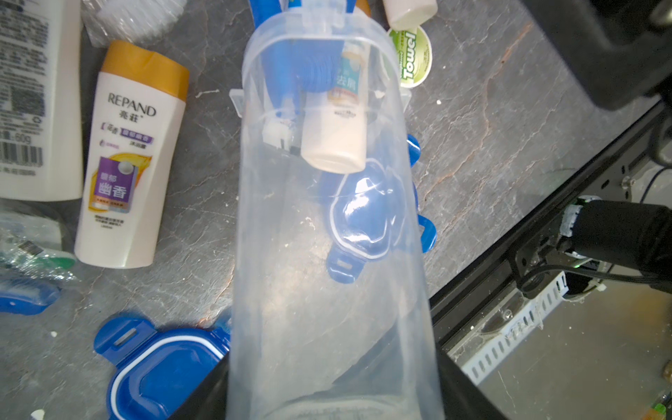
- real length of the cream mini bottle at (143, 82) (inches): 4.6
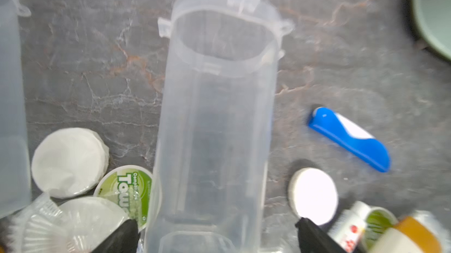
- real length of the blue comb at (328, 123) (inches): 3.9
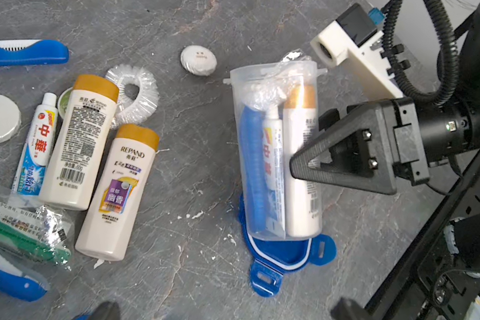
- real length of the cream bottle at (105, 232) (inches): 4.6
